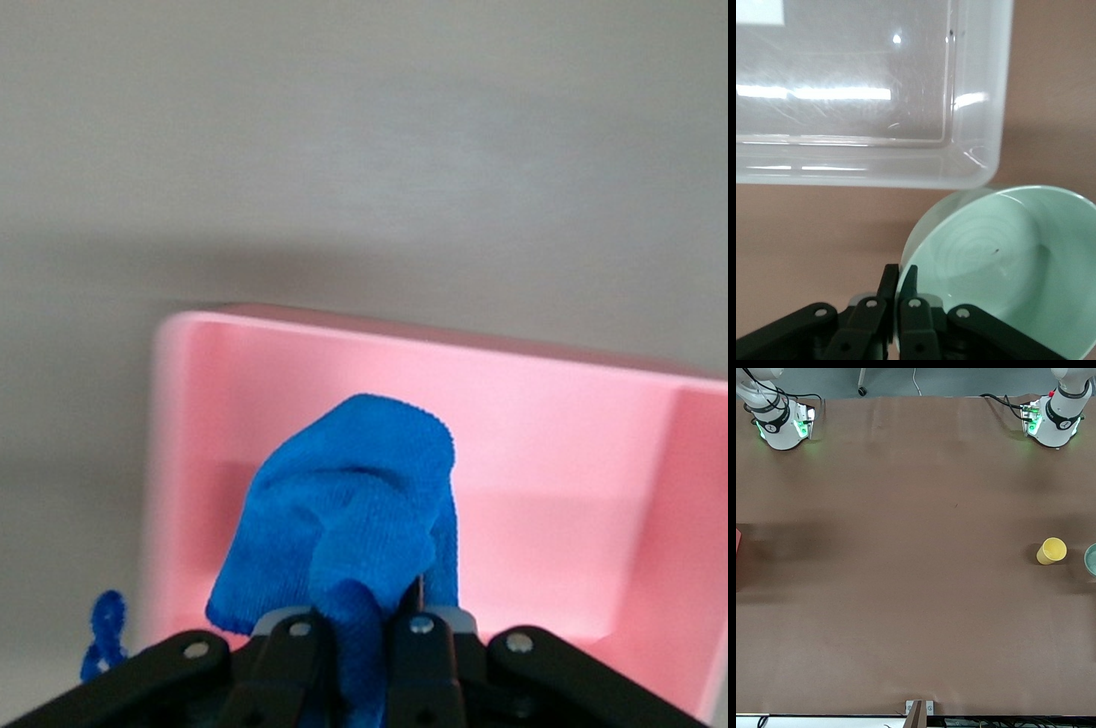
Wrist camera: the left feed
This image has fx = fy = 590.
Q1. Estimate the true distance between the cloth at (356, 502) and the pink bin at (576, 457). Reply in plain English.
A1. They're about 11.5 inches apart.

Q2. Which is the closer of the two, the cloth at (356, 502) or the pink bin at (576, 457)? Reply in plain English.
A2. It looks like the cloth is nearer.

Q3. Would you say the spot at pixel (225, 164) sits under 30 inches away from the camera?
A3. Yes.

